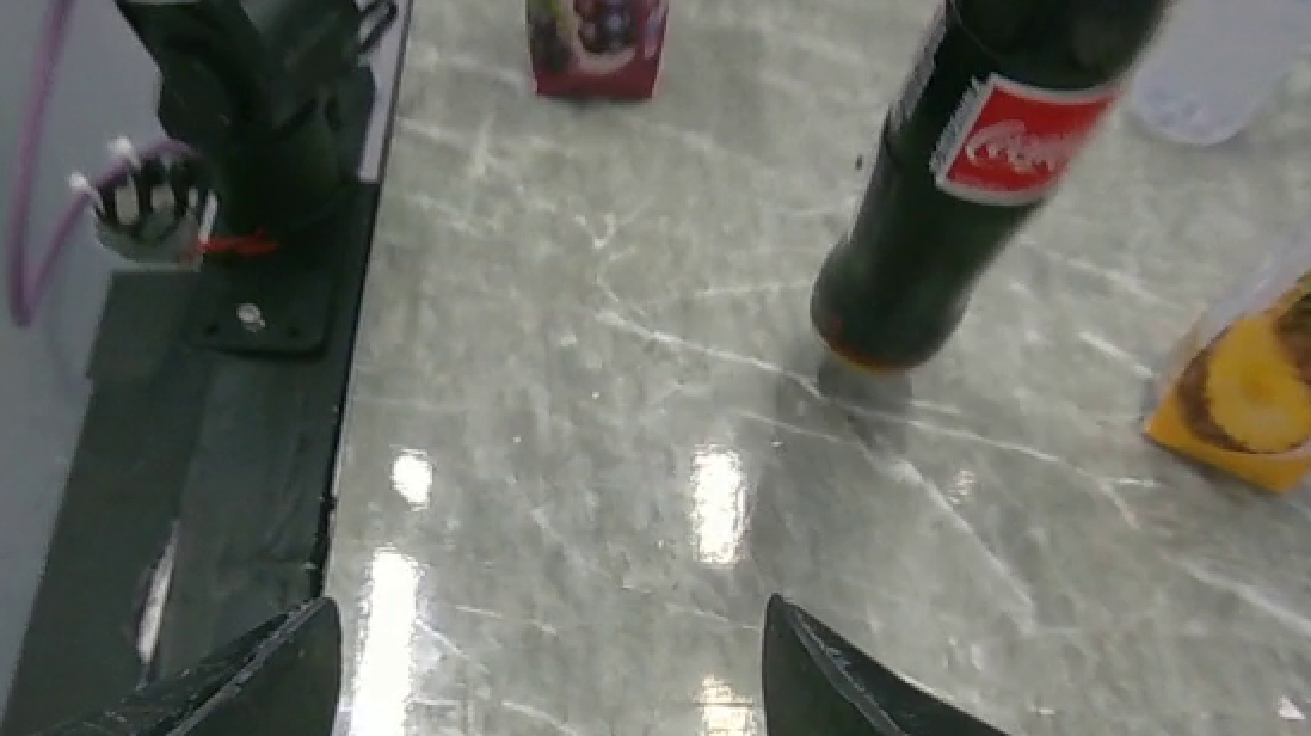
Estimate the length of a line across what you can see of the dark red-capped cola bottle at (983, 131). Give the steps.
Real size ≈ 5.8 cm
Endpoints: (903, 91), (1063, 172)
Size in pixels = √((1063 - 903)² + (172 - 91)²) = 179 px
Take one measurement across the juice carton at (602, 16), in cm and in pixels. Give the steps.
Real size ≈ 7.4 cm
Endpoints: (526, 14), (664, 19)
Size in pixels = √((664 - 526)² + (19 - 14)²) = 138 px
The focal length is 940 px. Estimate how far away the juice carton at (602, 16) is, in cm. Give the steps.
Depth = focal length · real size / size in pixels = 940 · 7.4 / 138 = 50.4 cm
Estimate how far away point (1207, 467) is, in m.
0.443
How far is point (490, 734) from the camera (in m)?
0.387
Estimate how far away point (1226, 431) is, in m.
0.415
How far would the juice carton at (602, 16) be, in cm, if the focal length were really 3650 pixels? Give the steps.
Depth = focal length · real size / size in pixels = 3650 · 7.4 / 138 = 195.7 cm
